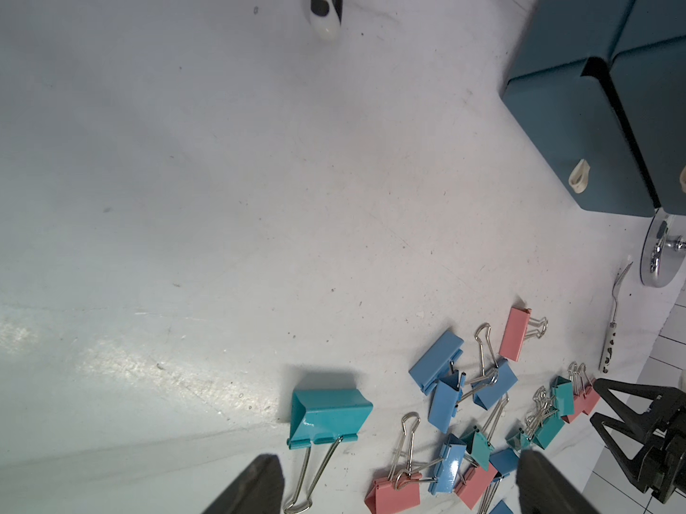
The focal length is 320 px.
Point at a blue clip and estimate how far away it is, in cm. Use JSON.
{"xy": [445, 351], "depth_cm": 27.3}
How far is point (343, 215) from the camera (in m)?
0.202
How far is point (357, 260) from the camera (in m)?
0.216
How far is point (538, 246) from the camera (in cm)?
33.7
